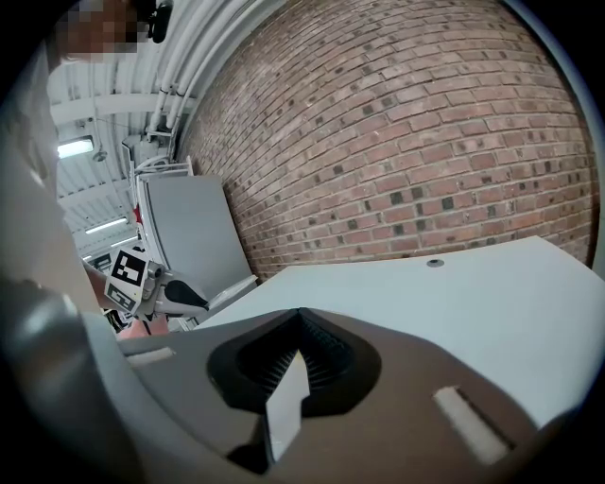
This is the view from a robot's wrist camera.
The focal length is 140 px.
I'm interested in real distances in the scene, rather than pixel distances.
distance from point <366, 316> to point <298, 362> is roughly 18.4 centimeters
As the crow flies, point <193, 262> to point <181, 282> is 60.2 centimeters.
Seen from the camera, of point <366, 316> and point <298, 362> the further one is point <366, 316>.
Point <193, 262> sits 70.0 centimeters from the camera.
In camera coordinates, point <216, 309> has a depth of 74.6 centimeters.
Depth-wise, point <249, 197> exceeds point <403, 212> by 43.1 centimeters.
